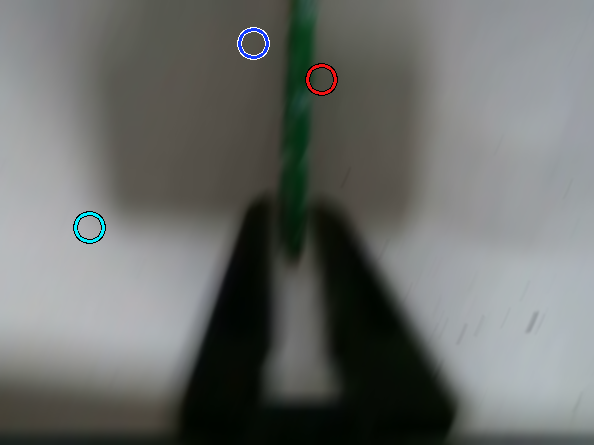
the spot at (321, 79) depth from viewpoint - 13 cm.
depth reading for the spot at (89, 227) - 14 cm.
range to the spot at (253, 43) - 13 cm.
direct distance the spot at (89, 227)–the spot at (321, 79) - 10 cm.
